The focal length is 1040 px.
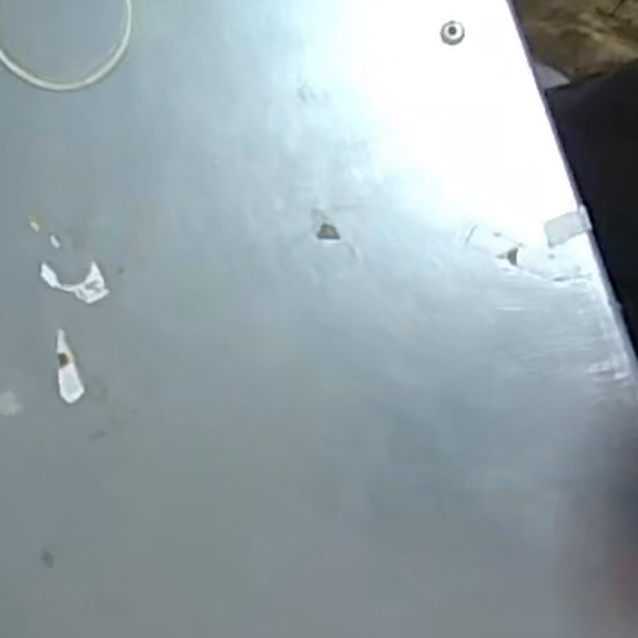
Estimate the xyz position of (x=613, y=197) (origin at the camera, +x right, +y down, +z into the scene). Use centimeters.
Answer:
(12.9, -5.3, 44.7)

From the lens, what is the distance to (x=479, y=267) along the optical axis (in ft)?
1.15

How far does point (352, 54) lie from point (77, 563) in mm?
193

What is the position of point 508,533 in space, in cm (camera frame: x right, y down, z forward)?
(6.1, 6.9, 33.8)

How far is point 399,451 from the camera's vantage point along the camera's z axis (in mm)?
344

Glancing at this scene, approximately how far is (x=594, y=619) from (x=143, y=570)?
0.14 meters

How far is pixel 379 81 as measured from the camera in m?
0.36

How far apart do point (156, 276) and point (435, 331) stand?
96 mm

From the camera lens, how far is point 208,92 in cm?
36.1

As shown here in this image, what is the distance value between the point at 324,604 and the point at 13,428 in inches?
4.54

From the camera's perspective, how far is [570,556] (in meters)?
0.34

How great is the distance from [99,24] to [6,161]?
58mm

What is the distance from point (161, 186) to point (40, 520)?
0.12 meters

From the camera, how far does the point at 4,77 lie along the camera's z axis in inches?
14.42

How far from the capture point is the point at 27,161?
1.183ft

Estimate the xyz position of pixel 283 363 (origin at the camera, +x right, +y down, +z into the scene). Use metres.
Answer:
(-0.012, 0.015, 0.348)

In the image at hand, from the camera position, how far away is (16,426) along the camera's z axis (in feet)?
1.13

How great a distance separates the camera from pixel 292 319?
0.35m
